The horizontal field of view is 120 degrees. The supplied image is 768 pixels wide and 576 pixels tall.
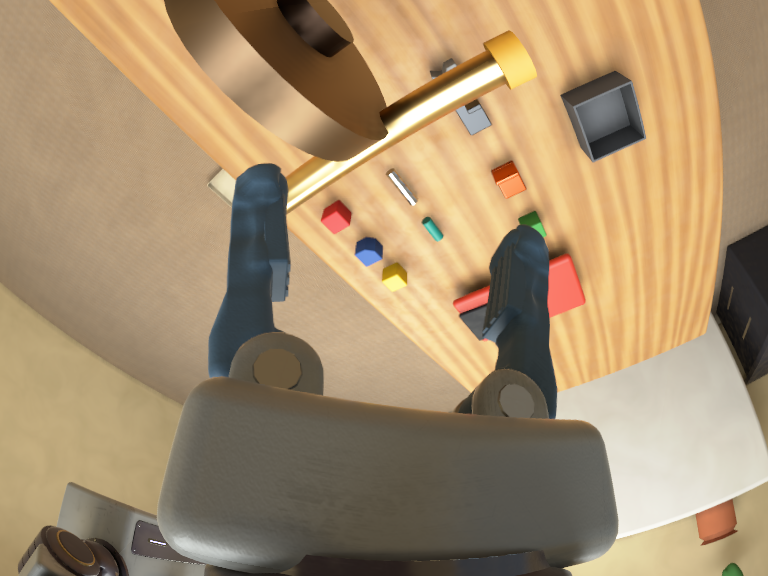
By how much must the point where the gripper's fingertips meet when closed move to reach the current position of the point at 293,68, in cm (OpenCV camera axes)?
(-5.5, -10.0, 5.6)

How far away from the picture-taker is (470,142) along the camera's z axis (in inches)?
22.10

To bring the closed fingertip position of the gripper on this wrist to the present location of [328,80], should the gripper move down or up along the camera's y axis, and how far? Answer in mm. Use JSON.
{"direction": "up", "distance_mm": 113}

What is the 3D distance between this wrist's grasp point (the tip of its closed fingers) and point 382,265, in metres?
0.660

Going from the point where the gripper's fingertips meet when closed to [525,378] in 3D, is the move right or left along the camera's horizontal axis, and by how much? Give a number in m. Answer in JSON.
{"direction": "right", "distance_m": 0.028}

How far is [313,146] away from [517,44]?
167mm

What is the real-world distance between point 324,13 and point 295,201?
0.174 meters

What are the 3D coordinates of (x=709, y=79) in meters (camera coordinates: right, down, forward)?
(0.580, -0.372, 0.393)

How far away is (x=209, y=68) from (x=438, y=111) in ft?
0.574

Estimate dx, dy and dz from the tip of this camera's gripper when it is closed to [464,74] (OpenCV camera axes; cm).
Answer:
(5.7, -13.8, 12.1)

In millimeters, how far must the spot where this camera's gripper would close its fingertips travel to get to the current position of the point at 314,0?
204

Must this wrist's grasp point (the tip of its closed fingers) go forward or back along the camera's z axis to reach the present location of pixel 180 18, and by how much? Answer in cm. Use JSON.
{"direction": "forward", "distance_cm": 1.8}

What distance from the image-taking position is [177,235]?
174.8 cm

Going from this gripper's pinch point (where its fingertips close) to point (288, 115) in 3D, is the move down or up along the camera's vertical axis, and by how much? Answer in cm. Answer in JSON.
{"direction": "up", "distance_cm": 7.2}

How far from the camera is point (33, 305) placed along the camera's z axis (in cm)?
236.2

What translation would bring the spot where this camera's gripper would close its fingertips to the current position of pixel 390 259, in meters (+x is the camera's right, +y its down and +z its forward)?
(0.009, -0.036, 0.645)

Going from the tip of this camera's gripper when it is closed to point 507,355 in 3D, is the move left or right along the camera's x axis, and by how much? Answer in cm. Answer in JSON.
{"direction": "right", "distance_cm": 2.7}

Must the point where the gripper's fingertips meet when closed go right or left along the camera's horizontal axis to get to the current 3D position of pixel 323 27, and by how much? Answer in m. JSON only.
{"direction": "left", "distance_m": 0.045}

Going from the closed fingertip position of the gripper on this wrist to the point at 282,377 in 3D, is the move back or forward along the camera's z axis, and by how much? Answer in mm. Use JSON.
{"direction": "back", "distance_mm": 57}

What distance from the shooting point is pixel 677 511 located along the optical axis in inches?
50.73
